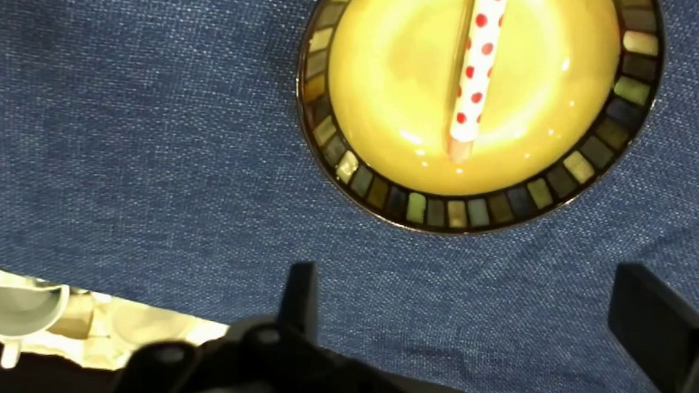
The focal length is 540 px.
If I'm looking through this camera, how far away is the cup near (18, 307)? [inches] 23.6
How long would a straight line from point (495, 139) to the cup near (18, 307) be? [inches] 21.2
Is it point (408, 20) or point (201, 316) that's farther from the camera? point (201, 316)
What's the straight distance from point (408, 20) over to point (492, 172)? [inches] 4.6
